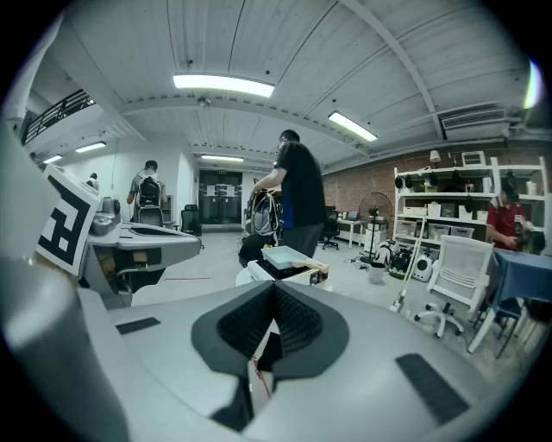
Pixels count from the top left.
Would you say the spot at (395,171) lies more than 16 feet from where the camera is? No.
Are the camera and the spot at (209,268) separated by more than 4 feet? Yes.
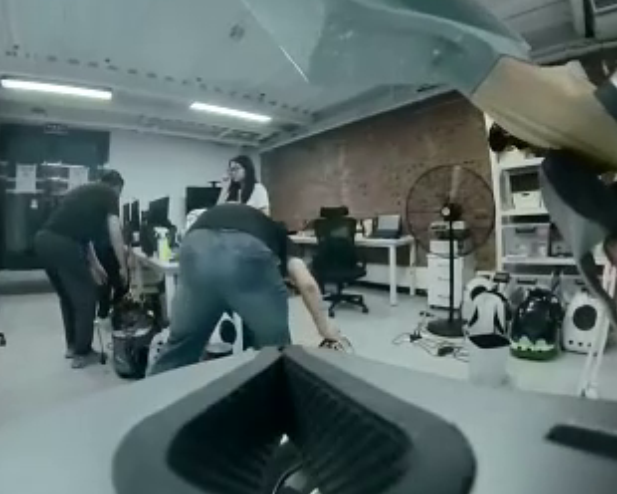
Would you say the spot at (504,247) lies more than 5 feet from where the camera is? Yes.
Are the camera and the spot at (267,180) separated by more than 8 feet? Yes.
